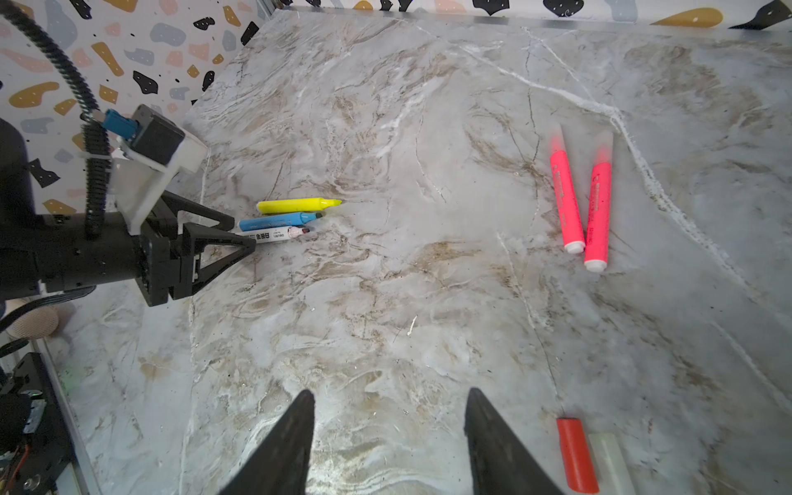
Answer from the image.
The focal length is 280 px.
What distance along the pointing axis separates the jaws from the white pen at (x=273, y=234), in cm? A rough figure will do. Something like 25 cm.
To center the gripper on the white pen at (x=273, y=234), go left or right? I'd say left.
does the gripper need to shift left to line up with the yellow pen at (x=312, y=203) yep
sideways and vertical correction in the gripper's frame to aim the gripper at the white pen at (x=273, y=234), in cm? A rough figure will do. Move the gripper 15 cm to the left and 5 cm down.
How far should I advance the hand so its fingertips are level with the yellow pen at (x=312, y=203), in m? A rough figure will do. 0.27 m ahead.
